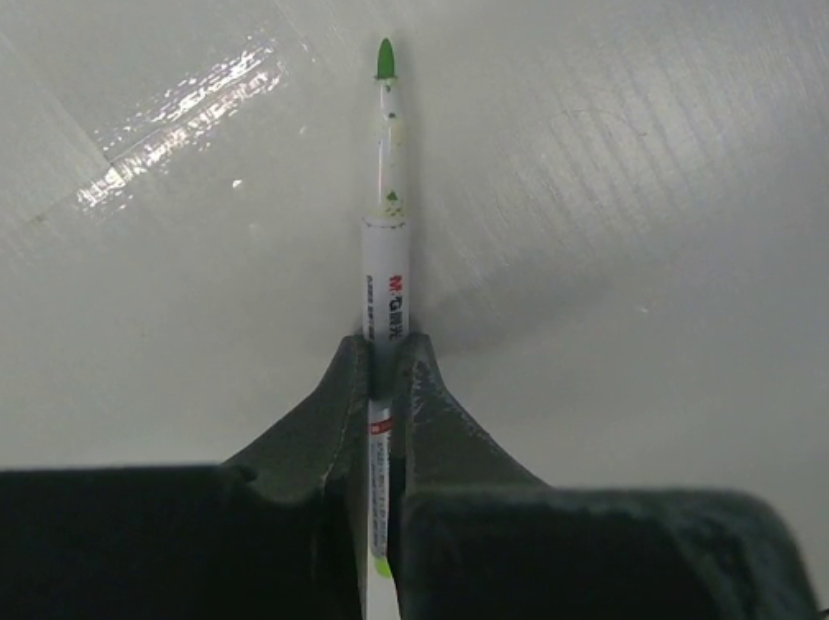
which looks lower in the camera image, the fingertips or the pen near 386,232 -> the fingertips
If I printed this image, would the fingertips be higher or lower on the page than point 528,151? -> lower
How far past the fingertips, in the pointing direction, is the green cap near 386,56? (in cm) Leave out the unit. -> 3
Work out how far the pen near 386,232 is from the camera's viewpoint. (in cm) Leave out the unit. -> 13
